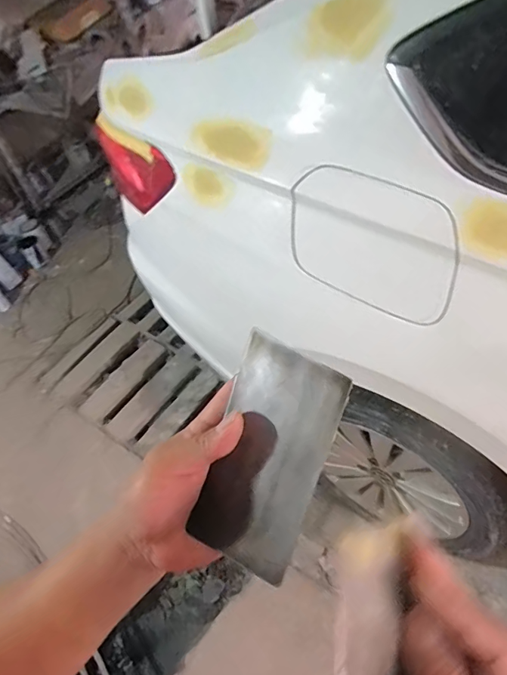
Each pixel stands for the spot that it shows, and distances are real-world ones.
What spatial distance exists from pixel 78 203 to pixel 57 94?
52.1 centimetres

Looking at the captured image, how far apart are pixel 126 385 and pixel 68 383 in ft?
0.796

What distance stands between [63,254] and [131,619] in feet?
5.807

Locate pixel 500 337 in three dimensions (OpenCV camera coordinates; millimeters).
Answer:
(429, 5, 779)

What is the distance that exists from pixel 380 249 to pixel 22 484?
1.593 metres

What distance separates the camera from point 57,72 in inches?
96.49

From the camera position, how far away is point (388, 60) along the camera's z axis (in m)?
0.634

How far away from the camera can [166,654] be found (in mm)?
1343

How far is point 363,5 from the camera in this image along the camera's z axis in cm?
62.3

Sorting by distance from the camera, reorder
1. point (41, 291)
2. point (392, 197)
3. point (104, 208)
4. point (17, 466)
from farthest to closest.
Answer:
point (104, 208), point (41, 291), point (17, 466), point (392, 197)

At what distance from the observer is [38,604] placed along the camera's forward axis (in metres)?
0.292

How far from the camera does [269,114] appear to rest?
3.441 feet

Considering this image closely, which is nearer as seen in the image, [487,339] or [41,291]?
[487,339]

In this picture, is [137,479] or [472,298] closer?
[137,479]

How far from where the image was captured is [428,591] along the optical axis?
0.196 meters

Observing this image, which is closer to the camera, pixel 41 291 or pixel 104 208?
pixel 41 291

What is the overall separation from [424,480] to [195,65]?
1009 millimetres

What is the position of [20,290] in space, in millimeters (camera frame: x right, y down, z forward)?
(-1169, -221, 2316)

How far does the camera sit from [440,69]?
596 millimetres

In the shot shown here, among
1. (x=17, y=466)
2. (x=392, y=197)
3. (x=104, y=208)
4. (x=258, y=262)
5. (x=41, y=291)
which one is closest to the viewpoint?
(x=392, y=197)

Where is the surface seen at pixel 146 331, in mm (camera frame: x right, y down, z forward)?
(-456, -12, 1941)

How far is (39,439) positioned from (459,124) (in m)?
1.746

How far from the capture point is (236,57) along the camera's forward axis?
93.6 centimetres
